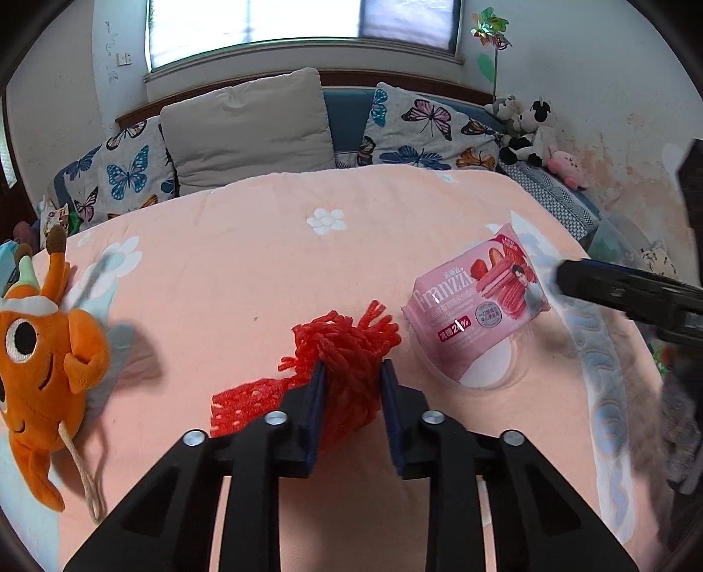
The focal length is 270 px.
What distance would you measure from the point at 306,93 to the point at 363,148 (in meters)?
0.308

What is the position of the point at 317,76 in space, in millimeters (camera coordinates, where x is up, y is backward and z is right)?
(768, -696, -113)

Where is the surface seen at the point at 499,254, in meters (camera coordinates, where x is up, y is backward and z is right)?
(0.032, -0.167, 0.104)

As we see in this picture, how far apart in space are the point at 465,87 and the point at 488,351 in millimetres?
1645

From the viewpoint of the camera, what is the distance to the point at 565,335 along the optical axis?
185 millimetres

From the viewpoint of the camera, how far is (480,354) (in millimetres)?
139

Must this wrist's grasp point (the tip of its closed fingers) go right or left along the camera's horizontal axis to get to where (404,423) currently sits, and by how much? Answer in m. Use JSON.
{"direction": "right", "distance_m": 0.017}

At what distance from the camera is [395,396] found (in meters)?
0.092

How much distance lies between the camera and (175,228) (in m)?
0.253

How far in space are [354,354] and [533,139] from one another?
1.278 metres

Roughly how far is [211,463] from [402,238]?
23.4cm

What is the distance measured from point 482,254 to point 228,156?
0.897m

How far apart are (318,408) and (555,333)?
0.213m

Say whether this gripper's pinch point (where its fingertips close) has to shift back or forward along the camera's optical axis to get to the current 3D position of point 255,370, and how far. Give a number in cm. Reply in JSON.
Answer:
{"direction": "forward", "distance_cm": 2.9}

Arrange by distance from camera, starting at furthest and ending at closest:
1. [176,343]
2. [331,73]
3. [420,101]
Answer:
[331,73] → [420,101] → [176,343]

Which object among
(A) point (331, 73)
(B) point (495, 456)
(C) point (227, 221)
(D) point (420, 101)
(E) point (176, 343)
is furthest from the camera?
(A) point (331, 73)

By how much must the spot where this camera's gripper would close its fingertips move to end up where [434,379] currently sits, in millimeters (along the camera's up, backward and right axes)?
(-16, -29, 53)

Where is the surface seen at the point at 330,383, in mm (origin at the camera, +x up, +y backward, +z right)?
(-36, -113, -9)

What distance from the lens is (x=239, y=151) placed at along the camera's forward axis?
75.4 cm

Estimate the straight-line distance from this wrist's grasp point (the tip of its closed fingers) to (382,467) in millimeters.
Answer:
59

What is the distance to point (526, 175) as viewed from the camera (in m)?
0.885

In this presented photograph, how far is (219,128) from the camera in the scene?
2.281ft

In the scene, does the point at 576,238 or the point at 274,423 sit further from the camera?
the point at 576,238

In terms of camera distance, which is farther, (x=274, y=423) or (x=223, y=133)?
(x=223, y=133)

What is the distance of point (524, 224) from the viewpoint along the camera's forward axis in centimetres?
29.5

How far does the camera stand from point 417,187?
1.039 feet

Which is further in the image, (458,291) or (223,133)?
(223,133)
